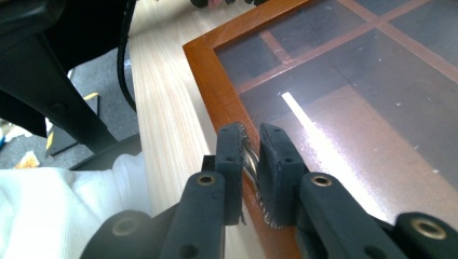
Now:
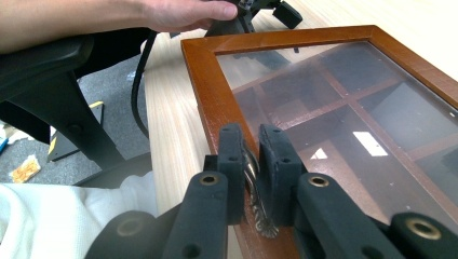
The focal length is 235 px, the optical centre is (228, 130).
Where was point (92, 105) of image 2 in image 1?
[87, 96]
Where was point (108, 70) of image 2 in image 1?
[101, 60]
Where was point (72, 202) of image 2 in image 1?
[59, 185]
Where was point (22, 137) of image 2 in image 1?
[18, 134]
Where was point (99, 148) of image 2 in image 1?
[91, 132]
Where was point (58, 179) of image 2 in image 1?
hidden
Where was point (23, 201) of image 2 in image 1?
[0, 186]
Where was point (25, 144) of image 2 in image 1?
[22, 140]
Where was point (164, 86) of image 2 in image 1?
[151, 50]
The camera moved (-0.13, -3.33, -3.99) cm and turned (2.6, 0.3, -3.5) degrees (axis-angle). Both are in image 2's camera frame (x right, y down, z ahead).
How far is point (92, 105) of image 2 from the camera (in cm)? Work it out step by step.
Match in image 1: (87, 96)
Lens distortion: small
Without the rotation = (87, 96) rotated by (-2.6, -0.3, 3.5) degrees = (88, 98)
Shift in y = 98 - 105 = -7 px, too small to triangulate
Estimated depth ≈ 151.6 cm
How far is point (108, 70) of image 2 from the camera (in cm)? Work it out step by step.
Match in image 1: (101, 60)
Lens distortion: small
Without the rotation = (101, 60) rotated by (-2.6, -0.3, 3.5) degrees = (105, 64)
Shift in y = 64 - 70 = -6 px, too small to triangulate
Estimated depth ≈ 171.2 cm
